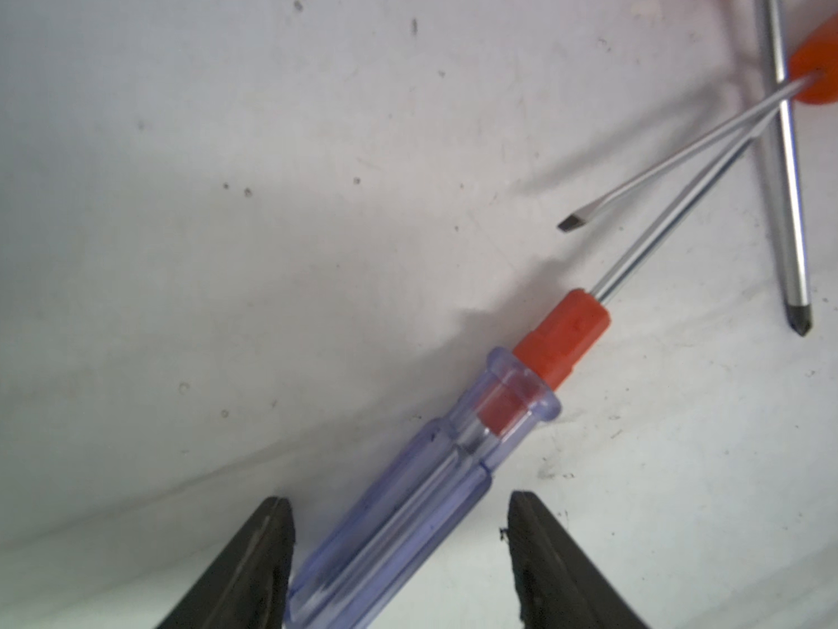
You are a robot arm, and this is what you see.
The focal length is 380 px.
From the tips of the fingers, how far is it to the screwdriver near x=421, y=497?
1.4 centimetres
